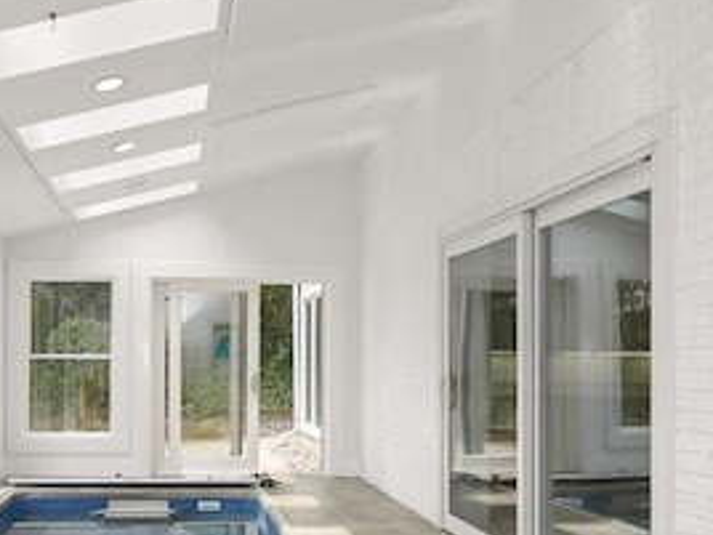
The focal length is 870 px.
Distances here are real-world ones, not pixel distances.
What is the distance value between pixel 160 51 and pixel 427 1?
1299 millimetres

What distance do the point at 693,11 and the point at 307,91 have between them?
265 cm

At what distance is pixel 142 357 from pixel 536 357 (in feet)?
13.3

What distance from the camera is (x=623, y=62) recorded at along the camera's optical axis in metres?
3.56

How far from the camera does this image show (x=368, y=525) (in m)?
5.42

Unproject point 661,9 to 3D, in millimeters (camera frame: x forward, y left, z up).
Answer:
(3345, -1009, 860)

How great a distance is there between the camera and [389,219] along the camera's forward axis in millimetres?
6803

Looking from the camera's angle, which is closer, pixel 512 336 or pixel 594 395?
pixel 594 395

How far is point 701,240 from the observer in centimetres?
305

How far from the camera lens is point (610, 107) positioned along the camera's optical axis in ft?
11.9

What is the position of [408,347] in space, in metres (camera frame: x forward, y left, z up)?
(6.24, -0.34, -0.58)

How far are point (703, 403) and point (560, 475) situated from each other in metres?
1.22

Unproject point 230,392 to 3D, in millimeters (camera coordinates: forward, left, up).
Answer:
(7724, 1148, -1132)

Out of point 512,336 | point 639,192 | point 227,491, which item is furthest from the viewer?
point 227,491

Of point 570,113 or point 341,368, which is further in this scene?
point 341,368

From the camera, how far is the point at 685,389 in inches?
122

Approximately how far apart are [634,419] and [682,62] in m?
1.28

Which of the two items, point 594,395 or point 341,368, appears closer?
point 594,395

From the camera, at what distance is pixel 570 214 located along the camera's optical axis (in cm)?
403

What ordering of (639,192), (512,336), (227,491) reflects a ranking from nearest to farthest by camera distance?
(639,192) < (512,336) < (227,491)

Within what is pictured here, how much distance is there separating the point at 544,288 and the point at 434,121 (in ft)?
5.88

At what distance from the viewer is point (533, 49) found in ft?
14.2

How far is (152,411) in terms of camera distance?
7.36 metres
